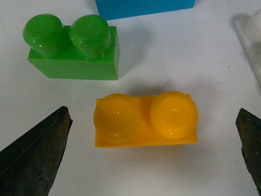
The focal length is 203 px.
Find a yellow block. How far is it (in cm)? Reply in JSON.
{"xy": [145, 120], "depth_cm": 12.3}
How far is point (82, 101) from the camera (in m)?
0.17
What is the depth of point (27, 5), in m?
0.21
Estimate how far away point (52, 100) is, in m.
0.17
